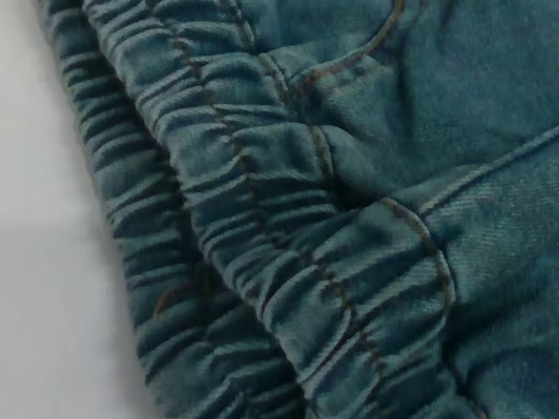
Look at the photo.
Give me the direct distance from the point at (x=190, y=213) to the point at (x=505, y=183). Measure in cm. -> 8.8cm
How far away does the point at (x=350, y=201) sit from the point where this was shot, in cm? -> 23.2cm
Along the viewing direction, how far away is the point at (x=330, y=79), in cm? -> 25.0cm
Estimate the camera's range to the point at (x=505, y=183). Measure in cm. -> 24.0cm
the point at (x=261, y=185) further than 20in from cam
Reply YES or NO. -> NO
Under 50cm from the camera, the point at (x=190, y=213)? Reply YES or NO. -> YES
